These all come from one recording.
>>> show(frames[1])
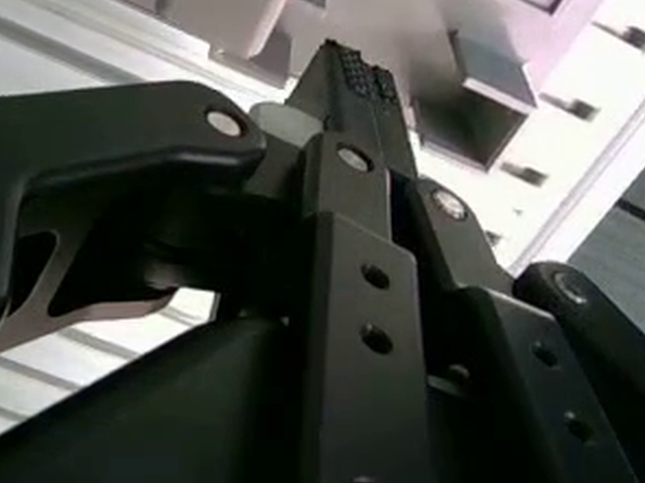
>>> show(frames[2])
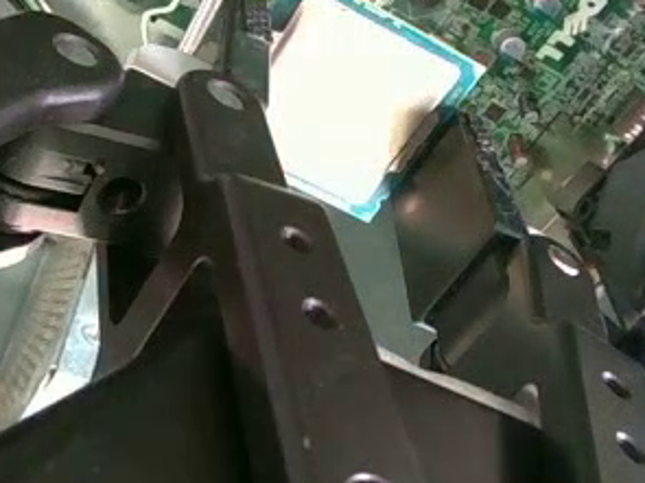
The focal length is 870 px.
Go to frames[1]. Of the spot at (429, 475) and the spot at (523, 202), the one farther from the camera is the spot at (523, 202).
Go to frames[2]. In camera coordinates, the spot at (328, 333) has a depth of 8.0 cm.
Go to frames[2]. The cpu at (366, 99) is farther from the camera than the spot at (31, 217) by 4.5 cm.
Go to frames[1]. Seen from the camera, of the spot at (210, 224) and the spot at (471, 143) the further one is the spot at (471, 143).
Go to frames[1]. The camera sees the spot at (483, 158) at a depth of 36.0 cm.
